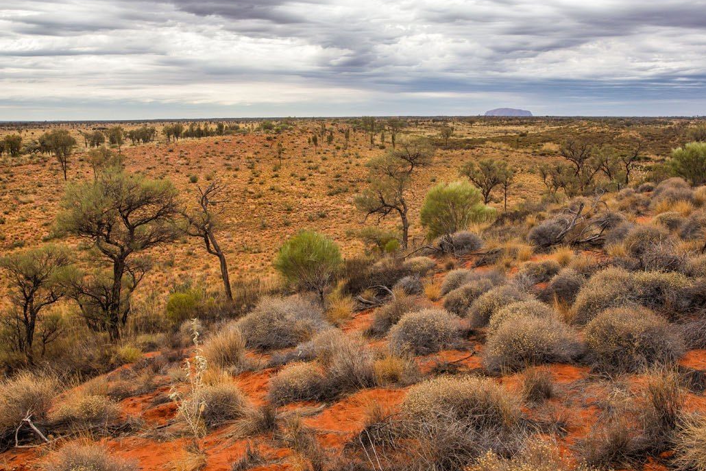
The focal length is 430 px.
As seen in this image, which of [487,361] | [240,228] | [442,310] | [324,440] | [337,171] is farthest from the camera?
[337,171]

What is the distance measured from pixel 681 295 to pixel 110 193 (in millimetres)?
15336

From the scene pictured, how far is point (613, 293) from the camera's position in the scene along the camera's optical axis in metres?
7.00

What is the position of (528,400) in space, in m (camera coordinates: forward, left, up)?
(4.97, -2.07, -1.94)

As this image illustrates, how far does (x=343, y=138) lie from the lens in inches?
2669

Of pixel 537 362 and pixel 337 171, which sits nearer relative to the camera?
pixel 537 362

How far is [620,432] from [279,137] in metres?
60.9

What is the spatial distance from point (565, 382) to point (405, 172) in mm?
18989

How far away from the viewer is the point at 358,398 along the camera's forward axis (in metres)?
6.13

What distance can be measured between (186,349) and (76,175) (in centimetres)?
4229

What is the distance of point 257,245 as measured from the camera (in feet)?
95.4

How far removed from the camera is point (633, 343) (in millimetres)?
5498

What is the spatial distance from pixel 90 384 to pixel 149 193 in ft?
26.2

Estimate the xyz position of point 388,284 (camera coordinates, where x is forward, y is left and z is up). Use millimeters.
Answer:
(13022, -1102, -1476)

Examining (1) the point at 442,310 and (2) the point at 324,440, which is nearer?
(2) the point at 324,440

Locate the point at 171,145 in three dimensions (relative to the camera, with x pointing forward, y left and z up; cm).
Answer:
(5603, 2321, 1158)

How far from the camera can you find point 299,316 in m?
10.4

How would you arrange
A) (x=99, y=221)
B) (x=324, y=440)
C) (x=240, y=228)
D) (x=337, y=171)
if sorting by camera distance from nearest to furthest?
(x=324, y=440)
(x=99, y=221)
(x=240, y=228)
(x=337, y=171)

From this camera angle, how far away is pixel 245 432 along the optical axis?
227 inches

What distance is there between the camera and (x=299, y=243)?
46.6 ft

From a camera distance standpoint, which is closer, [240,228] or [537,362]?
[537,362]

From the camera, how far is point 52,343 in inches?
540

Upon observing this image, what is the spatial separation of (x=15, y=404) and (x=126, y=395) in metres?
1.73
